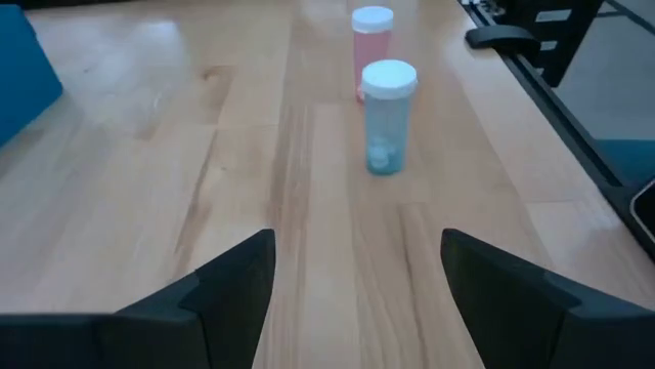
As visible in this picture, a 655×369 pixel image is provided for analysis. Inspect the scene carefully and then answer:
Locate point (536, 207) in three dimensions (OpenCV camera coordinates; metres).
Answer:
(0.110, 0.011, 0.176)

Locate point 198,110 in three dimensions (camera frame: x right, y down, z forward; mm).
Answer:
(-105, -61, 262)

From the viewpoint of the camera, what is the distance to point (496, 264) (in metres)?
0.077

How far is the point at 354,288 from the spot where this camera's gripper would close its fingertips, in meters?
0.052

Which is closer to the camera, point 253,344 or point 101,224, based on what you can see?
point 253,344

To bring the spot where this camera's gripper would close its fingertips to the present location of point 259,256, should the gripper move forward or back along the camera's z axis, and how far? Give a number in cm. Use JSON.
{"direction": "back", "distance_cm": 2.2}

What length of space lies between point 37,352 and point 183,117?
24.6cm

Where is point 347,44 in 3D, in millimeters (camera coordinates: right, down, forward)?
(17, -137, 317)

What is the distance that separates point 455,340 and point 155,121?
250 millimetres

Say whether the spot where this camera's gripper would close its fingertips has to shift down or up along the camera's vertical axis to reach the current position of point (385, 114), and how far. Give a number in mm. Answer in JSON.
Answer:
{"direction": "up", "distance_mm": 56}

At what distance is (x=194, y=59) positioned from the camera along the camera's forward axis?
31.9 centimetres

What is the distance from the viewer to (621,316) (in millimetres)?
50

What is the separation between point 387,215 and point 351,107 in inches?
4.07

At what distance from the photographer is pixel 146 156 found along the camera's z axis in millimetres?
228

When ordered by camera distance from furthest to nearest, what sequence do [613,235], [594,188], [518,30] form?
[518,30], [594,188], [613,235]

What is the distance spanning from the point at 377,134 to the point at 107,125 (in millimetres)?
214

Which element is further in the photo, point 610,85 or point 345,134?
point 610,85

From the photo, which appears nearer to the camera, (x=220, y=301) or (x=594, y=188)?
(x=220, y=301)

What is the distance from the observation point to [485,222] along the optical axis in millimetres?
172

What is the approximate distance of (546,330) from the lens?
0.204 ft

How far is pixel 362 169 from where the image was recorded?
20.4 cm

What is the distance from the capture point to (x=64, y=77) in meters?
0.317

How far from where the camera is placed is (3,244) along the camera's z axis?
0.186m

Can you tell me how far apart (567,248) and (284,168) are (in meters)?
0.158

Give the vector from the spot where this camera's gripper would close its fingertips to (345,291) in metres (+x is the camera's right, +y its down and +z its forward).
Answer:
(-0.003, 0.029, 0.043)

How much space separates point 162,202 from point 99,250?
40 millimetres

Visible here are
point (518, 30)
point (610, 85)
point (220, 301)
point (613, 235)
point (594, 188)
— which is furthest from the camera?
point (610, 85)
